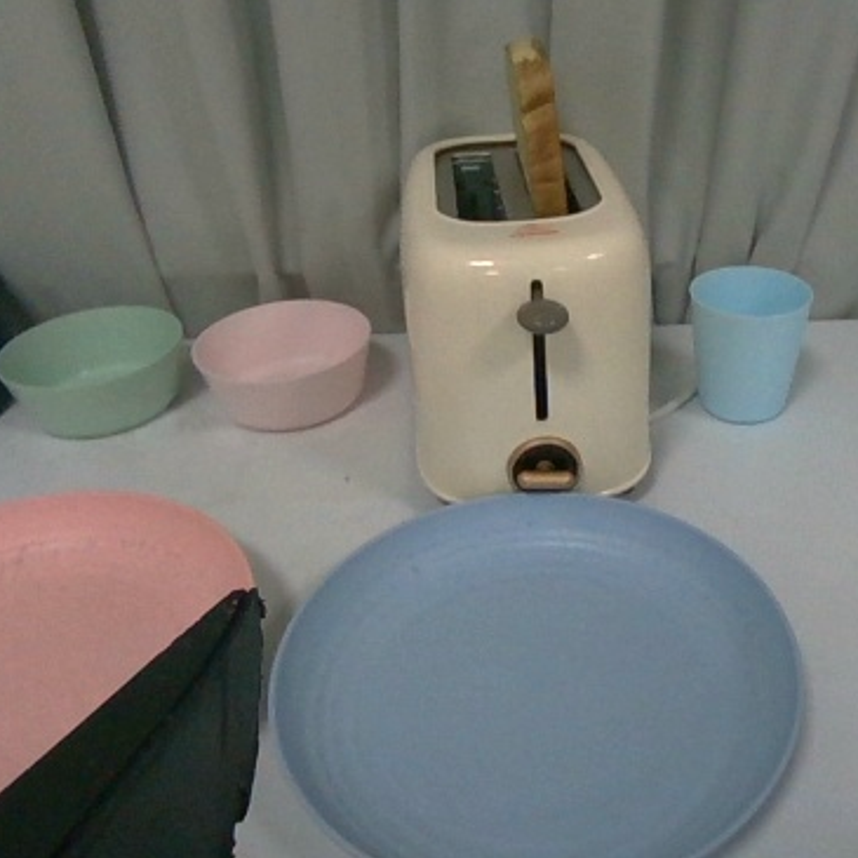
Query: I'm aiming for the toaster at x=527, y=309: left or right from here?
(A) right
(B) left
Result: B
Query: For alignment with the blue plate at x=539, y=692, how should the TCP move sideways and vertically in the tool frame?
(A) left by 0.6 cm and up by 25.6 cm
(B) left by 0.6 cm and down by 25.6 cm
Result: B
Query: In the direction the gripper is pointing, how far off is the blue plate at x=539, y=692?
(A) 21.5 cm
(B) 45.9 cm
Result: A
Query: what's the forward distance to the toaster at x=527, y=309 from the fingertips along the approach axis
(A) 15.5 cm
(B) 67.9 cm
(C) 32.5 cm
(D) 7.4 cm
Result: C
